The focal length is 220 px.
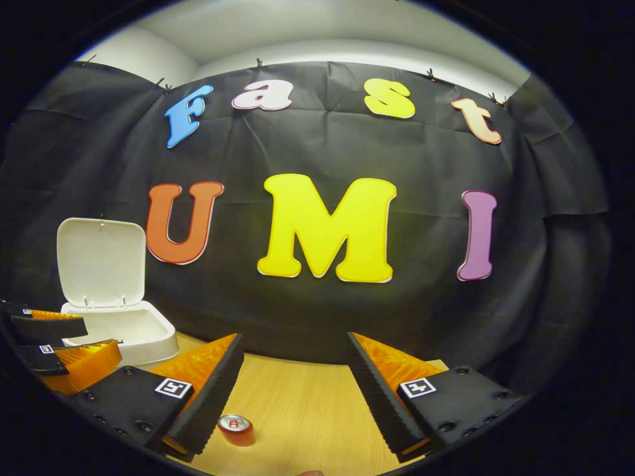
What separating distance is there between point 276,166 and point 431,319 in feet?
2.21

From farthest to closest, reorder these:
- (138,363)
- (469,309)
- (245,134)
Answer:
(245,134) > (469,309) > (138,363)

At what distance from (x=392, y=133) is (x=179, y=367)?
29.47 inches

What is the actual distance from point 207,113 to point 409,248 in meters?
0.90

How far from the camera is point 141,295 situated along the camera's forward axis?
0.33 metres

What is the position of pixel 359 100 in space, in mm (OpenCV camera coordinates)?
(169, -566, 612)

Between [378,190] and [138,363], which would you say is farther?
[378,190]

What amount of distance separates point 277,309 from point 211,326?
23.8 cm

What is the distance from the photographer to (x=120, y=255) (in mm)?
283

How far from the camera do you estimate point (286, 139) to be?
0.59 m

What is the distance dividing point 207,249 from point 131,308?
30.0cm

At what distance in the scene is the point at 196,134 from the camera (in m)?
0.61

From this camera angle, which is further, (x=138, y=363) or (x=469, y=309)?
(x=469, y=309)

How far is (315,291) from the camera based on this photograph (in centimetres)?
52.4

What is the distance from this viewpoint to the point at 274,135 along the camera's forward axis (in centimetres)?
59.6

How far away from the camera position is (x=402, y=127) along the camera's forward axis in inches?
22.80

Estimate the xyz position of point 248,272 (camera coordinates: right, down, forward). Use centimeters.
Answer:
(-18.5, 10.4, 54.1)

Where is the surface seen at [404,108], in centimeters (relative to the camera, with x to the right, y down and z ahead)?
(33.8, -54.5, 60.1)

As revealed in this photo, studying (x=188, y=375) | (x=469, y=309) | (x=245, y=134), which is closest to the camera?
(x=188, y=375)

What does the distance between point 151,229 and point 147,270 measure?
0.17 metres

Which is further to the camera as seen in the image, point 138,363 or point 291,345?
point 291,345

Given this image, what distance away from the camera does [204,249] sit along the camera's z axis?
1.823ft

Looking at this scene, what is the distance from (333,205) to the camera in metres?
0.54
